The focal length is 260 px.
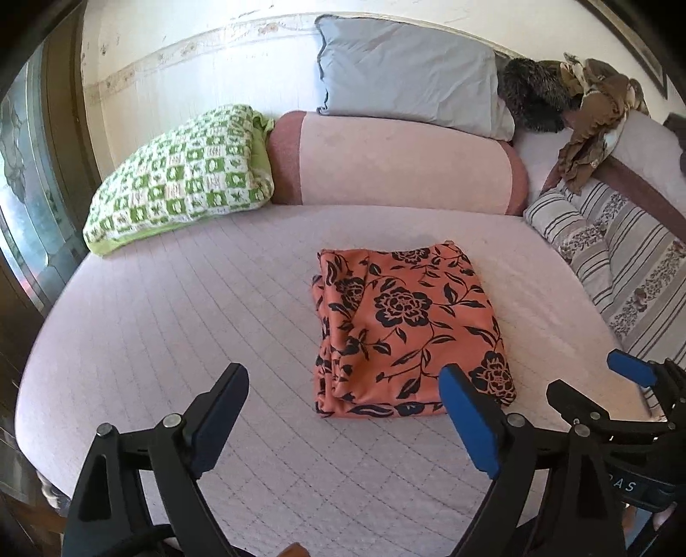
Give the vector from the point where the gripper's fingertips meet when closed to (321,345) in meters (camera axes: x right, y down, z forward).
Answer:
(-0.024, 0.035, 0.181)

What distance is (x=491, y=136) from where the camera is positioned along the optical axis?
62.8cm

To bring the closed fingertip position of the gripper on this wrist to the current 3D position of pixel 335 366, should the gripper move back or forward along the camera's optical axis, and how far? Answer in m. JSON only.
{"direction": "forward", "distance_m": 0.128}

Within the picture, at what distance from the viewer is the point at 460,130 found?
24.63 inches

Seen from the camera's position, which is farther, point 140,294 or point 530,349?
point 140,294

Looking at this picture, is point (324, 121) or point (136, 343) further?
point (324, 121)

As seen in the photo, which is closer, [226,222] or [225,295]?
[225,295]

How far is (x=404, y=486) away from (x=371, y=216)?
51.8 centimetres

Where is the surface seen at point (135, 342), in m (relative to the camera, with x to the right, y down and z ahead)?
(-0.301, 0.081, 0.289)

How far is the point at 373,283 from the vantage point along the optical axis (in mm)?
355

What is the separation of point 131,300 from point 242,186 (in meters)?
0.32

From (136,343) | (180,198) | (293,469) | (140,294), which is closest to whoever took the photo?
(293,469)

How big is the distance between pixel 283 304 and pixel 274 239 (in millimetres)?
179

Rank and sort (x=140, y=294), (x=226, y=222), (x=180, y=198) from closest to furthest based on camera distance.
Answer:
(x=140, y=294)
(x=180, y=198)
(x=226, y=222)

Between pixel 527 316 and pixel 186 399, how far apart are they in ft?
1.66

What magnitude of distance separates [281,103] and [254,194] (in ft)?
1.50

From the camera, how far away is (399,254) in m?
0.41

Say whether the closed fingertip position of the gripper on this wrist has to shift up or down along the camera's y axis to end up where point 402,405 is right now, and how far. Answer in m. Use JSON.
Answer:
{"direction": "down", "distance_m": 0.085}

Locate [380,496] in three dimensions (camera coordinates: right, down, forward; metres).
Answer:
(0.036, 0.197, 0.187)

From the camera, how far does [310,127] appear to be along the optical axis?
59.0 centimetres

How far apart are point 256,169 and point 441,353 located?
0.53 meters

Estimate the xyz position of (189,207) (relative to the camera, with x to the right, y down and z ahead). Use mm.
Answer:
(-323, -170, 469)

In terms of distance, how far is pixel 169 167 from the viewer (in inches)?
17.17

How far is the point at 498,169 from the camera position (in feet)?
2.01

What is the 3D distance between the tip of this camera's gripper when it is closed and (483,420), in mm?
78

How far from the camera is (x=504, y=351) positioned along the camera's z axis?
28.6 cm

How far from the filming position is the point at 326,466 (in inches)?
8.26
